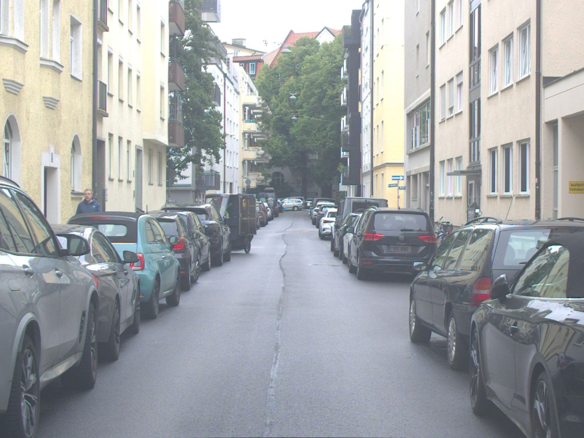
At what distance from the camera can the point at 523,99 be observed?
103 ft

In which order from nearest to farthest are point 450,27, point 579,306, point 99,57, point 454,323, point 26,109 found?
point 579,306 < point 454,323 < point 26,109 < point 99,57 < point 450,27

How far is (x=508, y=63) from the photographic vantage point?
34984 millimetres

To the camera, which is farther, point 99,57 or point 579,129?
point 99,57

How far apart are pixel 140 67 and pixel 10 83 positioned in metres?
20.8

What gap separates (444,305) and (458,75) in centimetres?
3261

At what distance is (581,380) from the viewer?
595 cm

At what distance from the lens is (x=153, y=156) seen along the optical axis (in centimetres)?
5107

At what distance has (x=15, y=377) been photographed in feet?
23.6

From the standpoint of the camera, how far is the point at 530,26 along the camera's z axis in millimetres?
30415

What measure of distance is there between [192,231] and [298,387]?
1269cm

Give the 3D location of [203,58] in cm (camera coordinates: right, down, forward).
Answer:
(-455, -819, 6416)

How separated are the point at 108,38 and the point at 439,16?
1702cm

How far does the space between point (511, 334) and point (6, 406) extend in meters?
3.15

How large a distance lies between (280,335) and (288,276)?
494 inches

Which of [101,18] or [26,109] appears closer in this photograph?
[26,109]

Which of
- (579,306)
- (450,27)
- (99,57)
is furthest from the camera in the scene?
(450,27)

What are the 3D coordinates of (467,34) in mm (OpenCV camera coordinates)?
(5939, -6213, 42449)

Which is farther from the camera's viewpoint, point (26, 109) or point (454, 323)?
point (26, 109)

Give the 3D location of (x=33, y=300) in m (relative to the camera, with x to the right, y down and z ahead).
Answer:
(-1.49, 0.46, 7.19)

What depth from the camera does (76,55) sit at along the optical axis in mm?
33341

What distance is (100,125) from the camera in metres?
37.3

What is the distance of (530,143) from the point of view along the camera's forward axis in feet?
100
